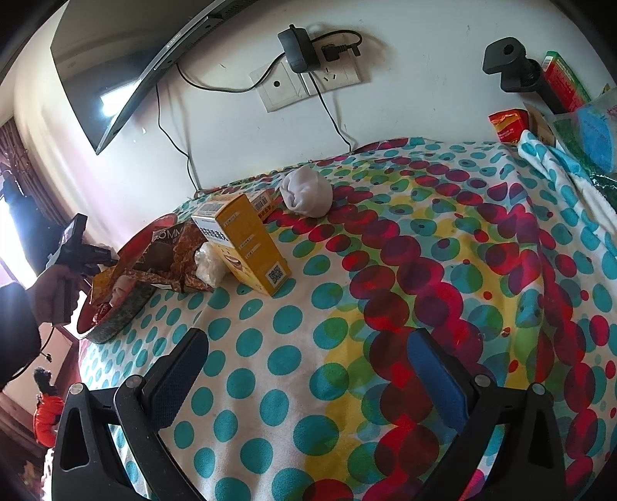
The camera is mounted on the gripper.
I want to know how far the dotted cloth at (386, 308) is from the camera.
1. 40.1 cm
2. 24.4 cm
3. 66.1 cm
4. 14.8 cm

4

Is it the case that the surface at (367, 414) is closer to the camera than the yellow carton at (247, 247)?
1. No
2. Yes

2

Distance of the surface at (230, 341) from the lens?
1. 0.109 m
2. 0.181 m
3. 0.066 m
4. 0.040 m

2

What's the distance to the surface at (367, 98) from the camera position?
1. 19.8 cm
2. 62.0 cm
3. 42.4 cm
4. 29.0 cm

4

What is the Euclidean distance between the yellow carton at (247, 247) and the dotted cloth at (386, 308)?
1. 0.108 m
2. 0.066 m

1

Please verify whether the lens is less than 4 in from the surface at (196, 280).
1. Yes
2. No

2

